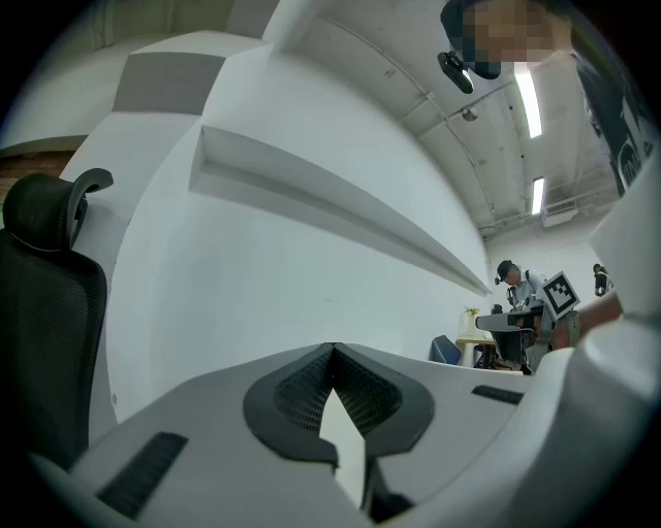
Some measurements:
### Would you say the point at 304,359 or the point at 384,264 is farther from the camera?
point at 384,264

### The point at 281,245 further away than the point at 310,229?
no

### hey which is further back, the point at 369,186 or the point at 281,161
point at 369,186

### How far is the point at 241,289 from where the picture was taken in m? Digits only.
0.456

